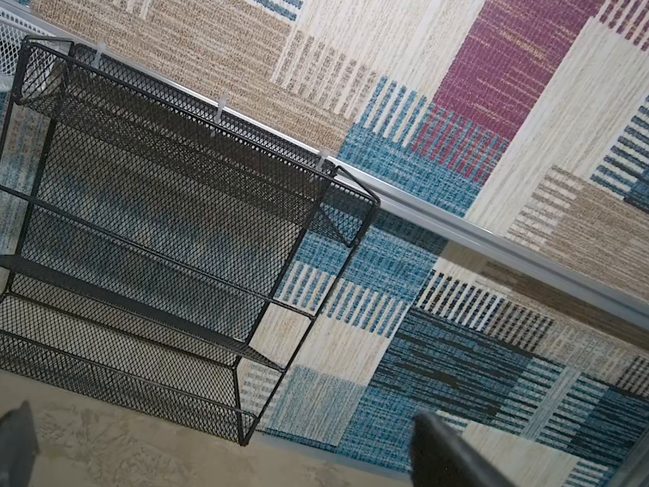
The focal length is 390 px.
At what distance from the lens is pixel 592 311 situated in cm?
77.6

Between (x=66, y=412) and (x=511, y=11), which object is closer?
(x=66, y=412)

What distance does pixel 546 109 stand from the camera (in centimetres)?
59.5

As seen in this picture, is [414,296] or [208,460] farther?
[414,296]

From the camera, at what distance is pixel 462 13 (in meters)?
0.504

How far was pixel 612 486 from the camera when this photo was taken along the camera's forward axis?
933 millimetres

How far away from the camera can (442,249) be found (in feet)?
2.090

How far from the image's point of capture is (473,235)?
584mm

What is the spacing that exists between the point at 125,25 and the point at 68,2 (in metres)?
0.063

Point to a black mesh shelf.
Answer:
[157, 237]

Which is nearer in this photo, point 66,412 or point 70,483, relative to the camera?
point 70,483

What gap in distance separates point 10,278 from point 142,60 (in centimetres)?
29.7

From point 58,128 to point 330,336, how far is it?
465mm

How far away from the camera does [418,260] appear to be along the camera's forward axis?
0.631 m

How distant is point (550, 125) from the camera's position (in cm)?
60.7

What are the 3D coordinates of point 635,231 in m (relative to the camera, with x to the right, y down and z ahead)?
(0.444, -0.023, 0.729)

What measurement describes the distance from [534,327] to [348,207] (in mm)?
405

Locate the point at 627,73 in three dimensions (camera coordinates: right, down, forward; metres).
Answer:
(0.374, -0.210, 0.611)
